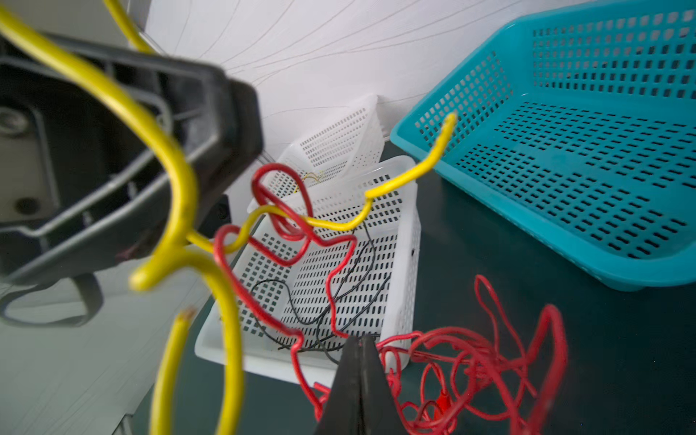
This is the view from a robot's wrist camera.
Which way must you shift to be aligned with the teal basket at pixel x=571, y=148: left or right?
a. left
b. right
b
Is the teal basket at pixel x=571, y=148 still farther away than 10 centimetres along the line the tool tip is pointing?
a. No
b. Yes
b
